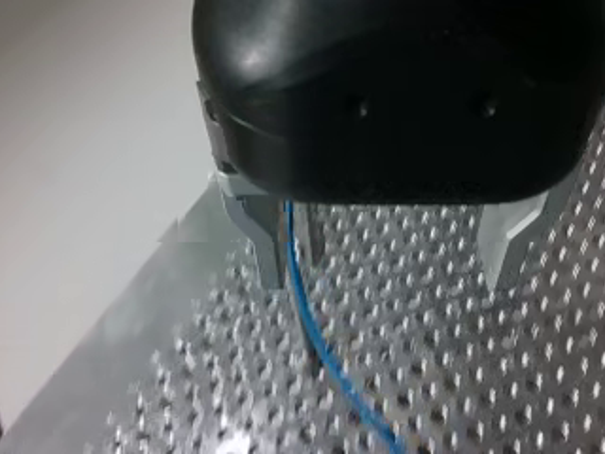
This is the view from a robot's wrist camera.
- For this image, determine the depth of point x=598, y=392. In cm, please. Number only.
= 30.6
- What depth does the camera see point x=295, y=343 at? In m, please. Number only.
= 0.345
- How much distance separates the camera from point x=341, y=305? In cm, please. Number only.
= 35.6
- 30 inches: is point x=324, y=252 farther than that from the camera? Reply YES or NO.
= NO
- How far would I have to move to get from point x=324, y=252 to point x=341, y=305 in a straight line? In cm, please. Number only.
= 4.1
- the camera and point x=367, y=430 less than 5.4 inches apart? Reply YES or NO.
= NO
